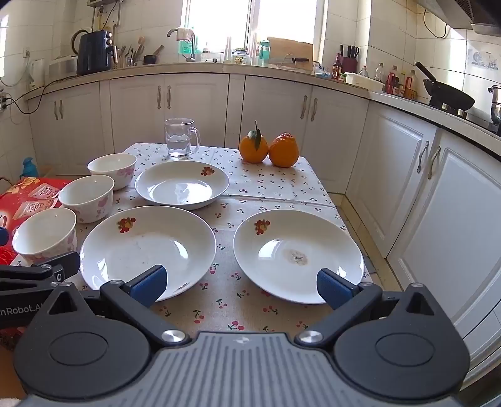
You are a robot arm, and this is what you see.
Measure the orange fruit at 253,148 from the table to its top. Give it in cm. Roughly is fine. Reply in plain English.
The orange fruit at 253,148 stands 8 centimeters high.
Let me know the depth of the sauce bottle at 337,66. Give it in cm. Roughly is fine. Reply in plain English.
The distance between the lens and the sauce bottle at 337,66 is 137 centimeters.
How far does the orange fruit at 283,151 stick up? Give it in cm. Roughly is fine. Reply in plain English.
As it sits, the orange fruit at 283,151 is 9 centimeters tall.
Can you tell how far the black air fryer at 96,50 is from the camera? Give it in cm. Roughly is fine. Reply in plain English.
The camera is separated from the black air fryer at 96,50 by 98 centimeters.
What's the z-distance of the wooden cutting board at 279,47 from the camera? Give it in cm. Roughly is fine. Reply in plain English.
By my estimate, the wooden cutting board at 279,47 is 134 centimeters from the camera.
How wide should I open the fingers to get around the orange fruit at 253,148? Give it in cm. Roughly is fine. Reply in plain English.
To grasp the orange fruit at 253,148, the gripper must open about 8 centimeters.
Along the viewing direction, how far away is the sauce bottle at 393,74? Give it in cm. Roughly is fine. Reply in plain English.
The sauce bottle at 393,74 is at a depth of 114 centimeters.
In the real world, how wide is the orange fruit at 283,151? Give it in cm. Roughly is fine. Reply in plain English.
To fit around the orange fruit at 283,151, the fingers should spread 8 centimeters.
